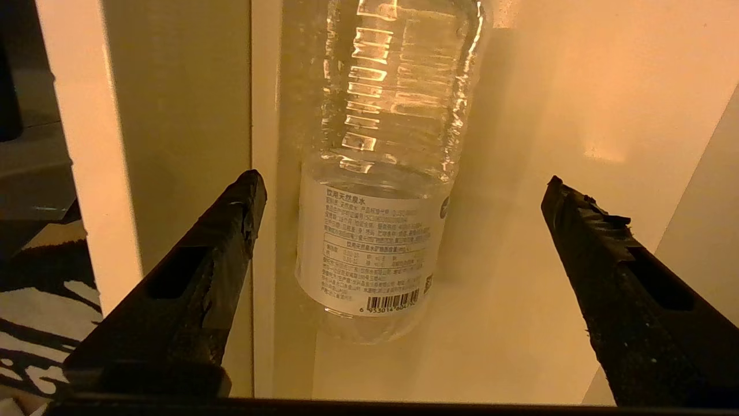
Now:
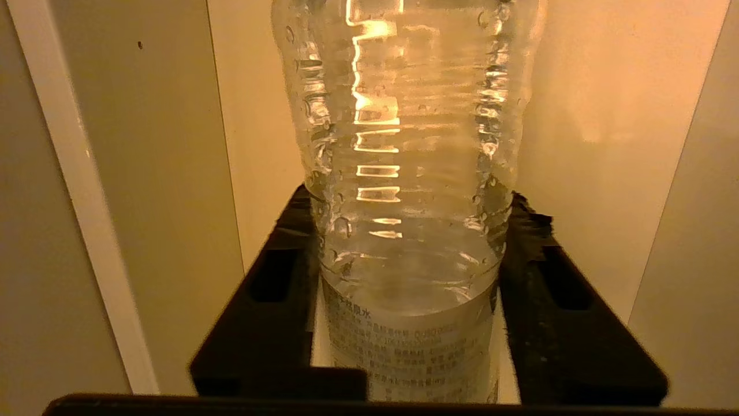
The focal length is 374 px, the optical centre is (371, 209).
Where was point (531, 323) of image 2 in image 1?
on the gripper
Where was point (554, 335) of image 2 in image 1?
on the gripper
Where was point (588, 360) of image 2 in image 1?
on the gripper
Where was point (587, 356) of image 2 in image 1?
on the gripper
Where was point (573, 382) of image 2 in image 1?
on the gripper
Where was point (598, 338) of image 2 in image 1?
on the gripper
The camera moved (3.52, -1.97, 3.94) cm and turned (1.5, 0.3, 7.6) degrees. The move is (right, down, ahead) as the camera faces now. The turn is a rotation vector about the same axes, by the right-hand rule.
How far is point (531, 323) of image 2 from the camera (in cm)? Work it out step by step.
In image 1: it moves with the camera, so can't triangulate
Estimated depth: about 8.3 cm
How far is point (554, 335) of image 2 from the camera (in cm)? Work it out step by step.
In image 1: it moves with the camera, so can't triangulate
Estimated depth: about 7.5 cm
